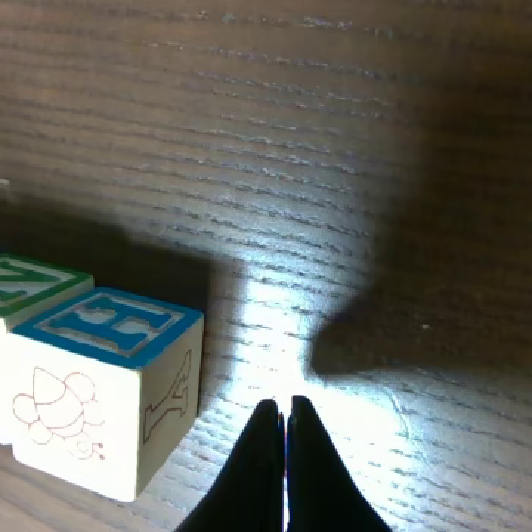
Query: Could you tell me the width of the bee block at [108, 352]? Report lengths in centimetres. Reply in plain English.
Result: To fit around the bee block at [108, 352], the fingers should spread 4.0 cm.
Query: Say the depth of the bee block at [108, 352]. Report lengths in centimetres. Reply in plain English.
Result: Measured from the camera, the bee block at [108, 352] is 8.9 cm away.
